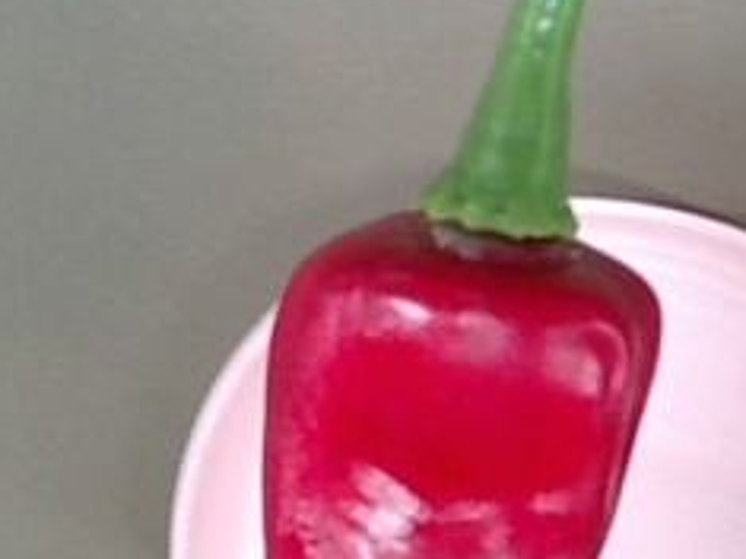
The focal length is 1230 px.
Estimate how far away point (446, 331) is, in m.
0.110
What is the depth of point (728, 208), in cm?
27.4
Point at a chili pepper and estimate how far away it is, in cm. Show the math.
Position in the image: (465, 357)
Opposite edges: (271, 364), (643, 408)
Apparent size = √((643 - 271)² + (408 - 364)²) = 375 px
True size ≈ 3.5 cm
Depth = focal length × true size / apparent size = 1230 × 3.5 / 375 = 11.5 cm
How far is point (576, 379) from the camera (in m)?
0.111
